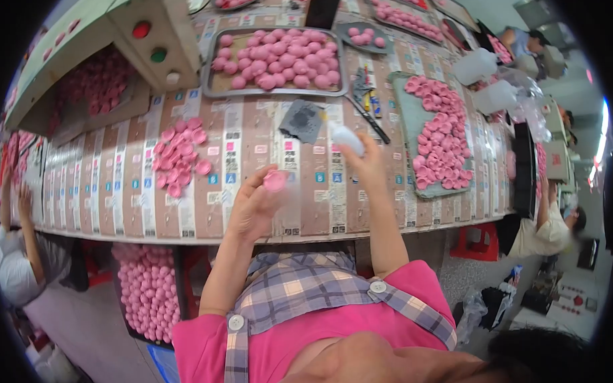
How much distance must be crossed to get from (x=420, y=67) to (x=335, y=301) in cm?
66.4

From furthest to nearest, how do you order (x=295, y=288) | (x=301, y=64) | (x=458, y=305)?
1. (x=458, y=305)
2. (x=301, y=64)
3. (x=295, y=288)

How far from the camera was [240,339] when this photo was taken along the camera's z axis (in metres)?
0.192

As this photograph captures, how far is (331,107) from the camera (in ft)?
1.417

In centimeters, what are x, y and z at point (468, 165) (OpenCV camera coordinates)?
(50.5, -8.8, 49.4)

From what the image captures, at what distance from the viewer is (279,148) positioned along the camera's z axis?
39.9cm

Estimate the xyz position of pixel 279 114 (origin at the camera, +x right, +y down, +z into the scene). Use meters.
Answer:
(-0.055, -0.157, 0.400)

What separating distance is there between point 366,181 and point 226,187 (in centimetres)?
25.8

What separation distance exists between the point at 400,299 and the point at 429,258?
144.1 centimetres

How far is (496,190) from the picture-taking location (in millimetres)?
538

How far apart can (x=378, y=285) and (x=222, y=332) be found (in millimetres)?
226

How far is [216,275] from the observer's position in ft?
1.009

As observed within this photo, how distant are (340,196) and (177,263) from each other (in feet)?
1.648

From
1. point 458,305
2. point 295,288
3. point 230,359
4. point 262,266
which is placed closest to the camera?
point 230,359

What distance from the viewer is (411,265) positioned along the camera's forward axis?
328 millimetres

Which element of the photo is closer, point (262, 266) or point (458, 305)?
point (262, 266)

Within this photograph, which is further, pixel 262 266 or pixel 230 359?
pixel 262 266

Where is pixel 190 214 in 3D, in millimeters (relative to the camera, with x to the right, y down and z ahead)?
(-226, 42, 356)

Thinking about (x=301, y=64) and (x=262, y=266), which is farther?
(x=262, y=266)

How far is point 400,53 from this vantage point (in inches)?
18.49

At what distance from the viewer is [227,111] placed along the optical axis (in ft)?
1.245

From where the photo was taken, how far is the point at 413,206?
1.503 feet

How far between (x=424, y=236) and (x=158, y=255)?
5.221ft
